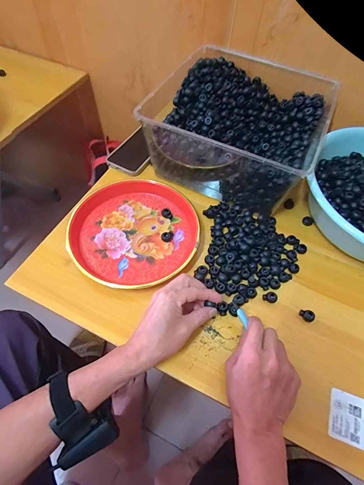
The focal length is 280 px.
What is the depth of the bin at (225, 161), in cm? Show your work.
Edge pixels: (136, 106), (315, 163)
True span ≈ 37.4 cm
Span in pixels = sqrt((315 - 136)^2 + (163 - 106)^2) = 188 px
Depth = focal length * true span / span in pixels = 280 * 37.4 / 188 = 55.7 cm
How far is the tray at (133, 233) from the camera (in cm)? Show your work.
Edge pixels: (65, 233), (200, 233)
True span ≈ 23.0 cm
Span in pixels = 200 - 65 = 135 px
Depth = focal length * true span / span in pixels = 280 * 23.0 / 135 = 47.7 cm
